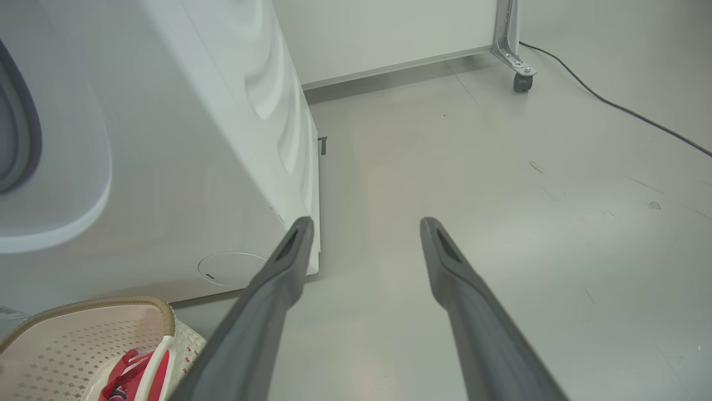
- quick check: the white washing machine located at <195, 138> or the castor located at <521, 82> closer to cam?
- The white washing machine.
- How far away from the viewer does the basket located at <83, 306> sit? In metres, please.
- 0.341 metres.
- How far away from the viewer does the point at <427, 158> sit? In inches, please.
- 23.8 inches.
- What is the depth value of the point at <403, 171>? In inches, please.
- 23.1 inches.
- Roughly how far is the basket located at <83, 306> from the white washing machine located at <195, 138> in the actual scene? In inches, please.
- 12.2 inches.
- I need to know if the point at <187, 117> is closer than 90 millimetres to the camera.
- Nope.
